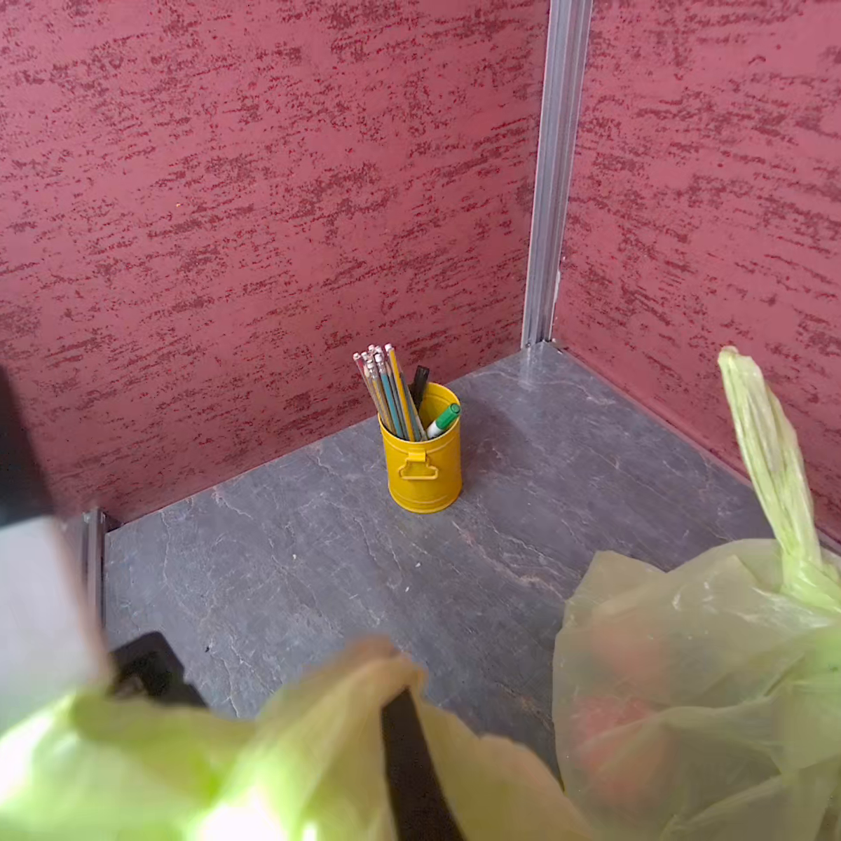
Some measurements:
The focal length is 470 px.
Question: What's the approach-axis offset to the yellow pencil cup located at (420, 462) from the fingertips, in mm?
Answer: 367 millimeters more.

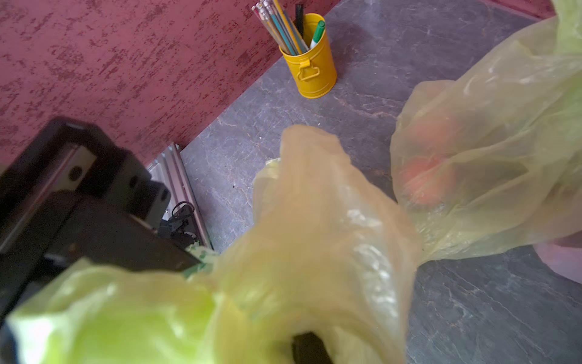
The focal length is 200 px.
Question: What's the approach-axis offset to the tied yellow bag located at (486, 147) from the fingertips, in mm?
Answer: 122 millimeters more.

